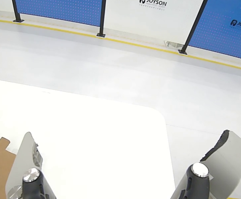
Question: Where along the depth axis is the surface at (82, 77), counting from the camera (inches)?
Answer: Approximately 69.6 in.

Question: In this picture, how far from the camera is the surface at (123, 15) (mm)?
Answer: Approximately 2547 mm.

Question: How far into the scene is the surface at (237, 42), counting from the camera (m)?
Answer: Approximately 2.588 m.

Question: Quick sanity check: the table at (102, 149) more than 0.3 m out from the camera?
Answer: Yes.

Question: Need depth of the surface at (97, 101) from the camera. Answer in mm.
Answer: Approximately 482 mm.

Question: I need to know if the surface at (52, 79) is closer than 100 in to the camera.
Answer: Yes.

